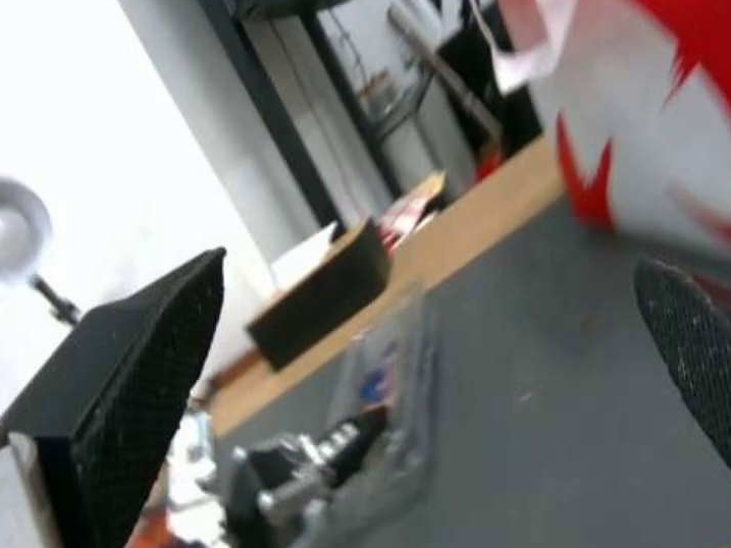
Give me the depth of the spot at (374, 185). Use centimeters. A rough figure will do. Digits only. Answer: 150
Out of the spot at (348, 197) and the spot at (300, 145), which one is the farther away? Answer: spot at (348, 197)
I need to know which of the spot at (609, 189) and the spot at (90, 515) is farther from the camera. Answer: spot at (609, 189)
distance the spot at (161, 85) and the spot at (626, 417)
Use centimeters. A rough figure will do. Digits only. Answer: 84
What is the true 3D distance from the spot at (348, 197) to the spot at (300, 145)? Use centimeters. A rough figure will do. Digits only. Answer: 34
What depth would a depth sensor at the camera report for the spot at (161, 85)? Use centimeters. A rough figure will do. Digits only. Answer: 88
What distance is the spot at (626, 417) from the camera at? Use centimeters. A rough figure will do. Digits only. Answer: 29
